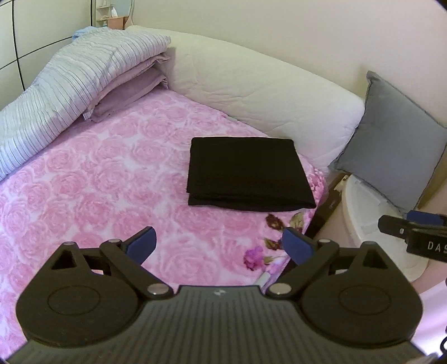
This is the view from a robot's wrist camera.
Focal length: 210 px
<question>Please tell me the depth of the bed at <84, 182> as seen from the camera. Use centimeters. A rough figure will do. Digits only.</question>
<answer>52</answer>
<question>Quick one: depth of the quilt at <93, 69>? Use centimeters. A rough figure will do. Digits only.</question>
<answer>55</answer>
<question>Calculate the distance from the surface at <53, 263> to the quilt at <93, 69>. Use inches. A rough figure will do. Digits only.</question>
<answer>30</answer>
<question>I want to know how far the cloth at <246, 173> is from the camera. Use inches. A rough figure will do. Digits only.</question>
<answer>23</answer>
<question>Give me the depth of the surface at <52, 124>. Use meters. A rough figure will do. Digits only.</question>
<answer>0.55</answer>
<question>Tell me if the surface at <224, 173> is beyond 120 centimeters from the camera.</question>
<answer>no</answer>
